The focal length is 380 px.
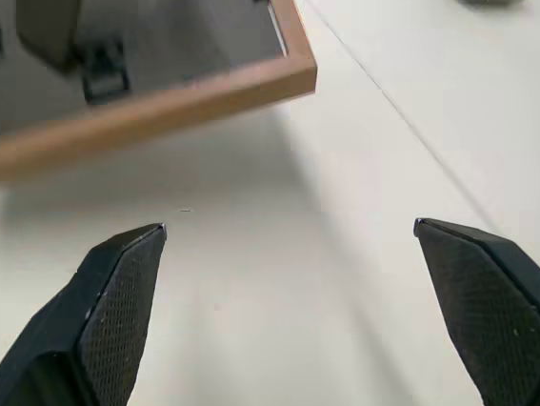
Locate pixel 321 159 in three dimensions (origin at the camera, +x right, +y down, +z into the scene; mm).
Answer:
(33, -28, 246)

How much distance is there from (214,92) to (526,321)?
12.5cm

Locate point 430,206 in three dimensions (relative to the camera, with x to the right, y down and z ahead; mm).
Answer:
(103, 2, 243)

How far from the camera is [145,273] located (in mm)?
88

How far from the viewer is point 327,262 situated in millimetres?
201

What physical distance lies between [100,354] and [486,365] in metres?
0.072

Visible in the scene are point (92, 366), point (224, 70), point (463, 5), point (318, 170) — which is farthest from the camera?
point (463, 5)

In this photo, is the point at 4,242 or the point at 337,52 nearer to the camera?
the point at 4,242

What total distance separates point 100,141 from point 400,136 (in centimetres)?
20.9

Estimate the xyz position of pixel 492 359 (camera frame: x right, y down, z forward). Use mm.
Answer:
(42, 30, 73)

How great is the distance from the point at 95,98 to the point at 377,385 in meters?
0.174

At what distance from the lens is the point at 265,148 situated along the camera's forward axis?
9.42 inches

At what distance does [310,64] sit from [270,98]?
0.021 m

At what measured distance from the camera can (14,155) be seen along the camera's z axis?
14.5 centimetres

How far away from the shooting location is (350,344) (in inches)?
6.98

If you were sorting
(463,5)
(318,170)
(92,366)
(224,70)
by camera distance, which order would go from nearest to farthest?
(92,366), (224,70), (318,170), (463,5)

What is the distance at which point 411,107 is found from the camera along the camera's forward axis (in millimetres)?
299

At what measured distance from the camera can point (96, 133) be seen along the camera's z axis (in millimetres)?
146

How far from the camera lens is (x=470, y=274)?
0.263 feet

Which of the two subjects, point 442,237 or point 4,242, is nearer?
point 442,237

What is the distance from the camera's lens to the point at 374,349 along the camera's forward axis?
17.8 cm

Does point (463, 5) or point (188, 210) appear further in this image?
point (463, 5)

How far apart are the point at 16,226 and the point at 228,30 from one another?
0.136 meters
